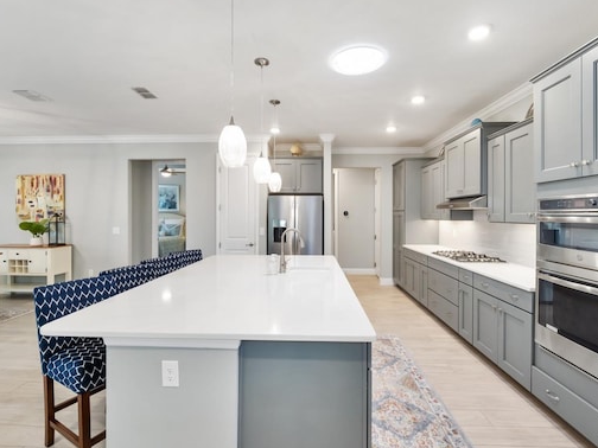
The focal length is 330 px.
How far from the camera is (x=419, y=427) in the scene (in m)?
2.03

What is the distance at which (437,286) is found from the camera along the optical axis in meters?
3.96

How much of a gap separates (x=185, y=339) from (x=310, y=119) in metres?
3.66

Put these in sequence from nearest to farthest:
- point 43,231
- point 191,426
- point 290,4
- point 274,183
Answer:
point 191,426 → point 290,4 → point 274,183 → point 43,231

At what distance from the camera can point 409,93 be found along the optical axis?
3.42 metres

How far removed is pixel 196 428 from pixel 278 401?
0.34 meters

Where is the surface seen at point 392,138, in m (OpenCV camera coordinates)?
(1.52, -1.40, 5.36)

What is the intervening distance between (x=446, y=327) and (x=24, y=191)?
6.78 m

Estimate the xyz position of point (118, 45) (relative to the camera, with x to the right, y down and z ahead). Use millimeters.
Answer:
(-1372, -1358, 2511)

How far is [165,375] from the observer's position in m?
1.33

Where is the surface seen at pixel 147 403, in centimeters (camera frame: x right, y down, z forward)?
(-60, 72, 134)

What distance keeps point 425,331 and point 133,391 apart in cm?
322

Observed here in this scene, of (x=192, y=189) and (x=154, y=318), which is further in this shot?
(x=192, y=189)

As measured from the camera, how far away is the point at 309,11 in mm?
2041

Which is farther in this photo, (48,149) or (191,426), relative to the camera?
(48,149)

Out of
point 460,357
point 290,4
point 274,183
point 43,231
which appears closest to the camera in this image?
point 290,4

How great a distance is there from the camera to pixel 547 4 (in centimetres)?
195

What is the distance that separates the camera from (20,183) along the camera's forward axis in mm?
5584

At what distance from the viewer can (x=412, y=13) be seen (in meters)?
2.06

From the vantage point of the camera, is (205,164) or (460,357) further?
(205,164)

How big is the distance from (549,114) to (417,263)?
297cm

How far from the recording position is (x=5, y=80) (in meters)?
3.20

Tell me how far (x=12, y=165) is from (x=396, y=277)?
22.5ft
